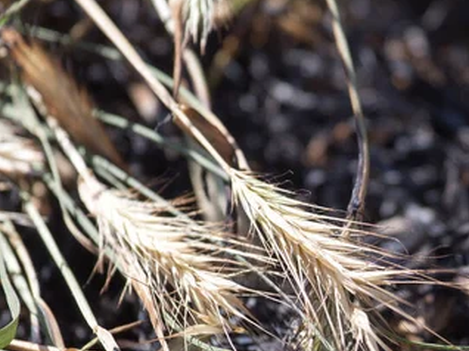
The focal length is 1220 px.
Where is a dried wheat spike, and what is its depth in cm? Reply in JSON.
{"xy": [170, 261], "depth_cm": 32.4}
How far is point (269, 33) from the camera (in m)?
0.50
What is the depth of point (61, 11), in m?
0.45
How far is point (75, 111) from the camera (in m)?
0.38
